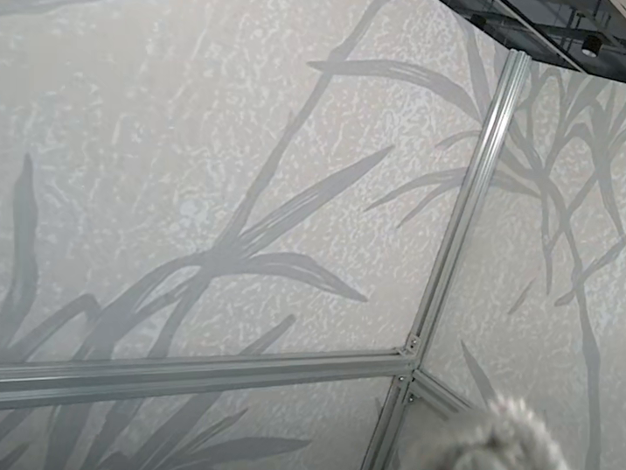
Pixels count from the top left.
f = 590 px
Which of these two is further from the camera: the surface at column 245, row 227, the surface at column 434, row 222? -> The surface at column 434, row 222.
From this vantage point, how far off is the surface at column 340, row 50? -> ~81.3 cm.
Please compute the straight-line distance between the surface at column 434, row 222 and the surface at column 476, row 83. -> ~24.2 cm.
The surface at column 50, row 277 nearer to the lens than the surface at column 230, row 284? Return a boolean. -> True
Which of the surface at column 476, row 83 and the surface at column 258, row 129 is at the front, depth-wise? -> The surface at column 258, row 129.
